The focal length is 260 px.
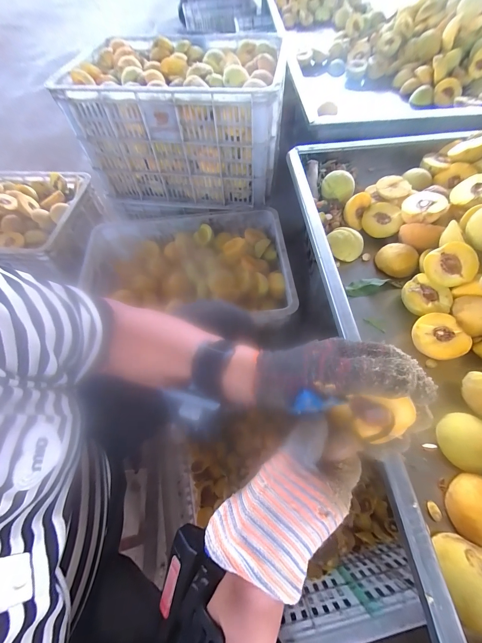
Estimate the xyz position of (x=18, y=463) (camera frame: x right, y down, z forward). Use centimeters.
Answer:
(-16.2, 10.4, 19.1)

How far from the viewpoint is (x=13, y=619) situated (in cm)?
16.4

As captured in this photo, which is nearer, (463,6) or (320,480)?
(320,480)

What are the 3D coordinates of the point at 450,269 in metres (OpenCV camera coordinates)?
(0.309, -0.077, 0.385)

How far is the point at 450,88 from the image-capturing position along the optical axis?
0.752m

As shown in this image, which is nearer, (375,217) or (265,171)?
(375,217)

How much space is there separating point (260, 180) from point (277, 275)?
274 millimetres

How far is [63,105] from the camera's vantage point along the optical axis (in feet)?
2.052

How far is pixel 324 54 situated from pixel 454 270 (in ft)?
3.863

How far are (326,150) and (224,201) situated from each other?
0.318m

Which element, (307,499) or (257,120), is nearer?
(307,499)

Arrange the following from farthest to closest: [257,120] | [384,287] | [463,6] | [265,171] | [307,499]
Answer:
[463,6]
[265,171]
[257,120]
[384,287]
[307,499]

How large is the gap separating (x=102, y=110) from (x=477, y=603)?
1009 mm

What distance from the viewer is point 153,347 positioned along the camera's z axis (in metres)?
0.275

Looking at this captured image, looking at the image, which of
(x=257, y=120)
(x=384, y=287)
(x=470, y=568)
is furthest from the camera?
(x=257, y=120)

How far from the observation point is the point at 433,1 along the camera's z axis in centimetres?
87.5

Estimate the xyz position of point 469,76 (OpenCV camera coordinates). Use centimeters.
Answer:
(69.1, -73.9, 78.7)

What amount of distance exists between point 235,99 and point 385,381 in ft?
2.146

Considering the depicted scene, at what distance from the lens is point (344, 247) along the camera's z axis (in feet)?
1.525

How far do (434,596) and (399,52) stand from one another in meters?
1.363

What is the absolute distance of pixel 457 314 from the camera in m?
0.383

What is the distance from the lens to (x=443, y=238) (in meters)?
0.426

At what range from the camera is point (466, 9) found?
2.505 ft
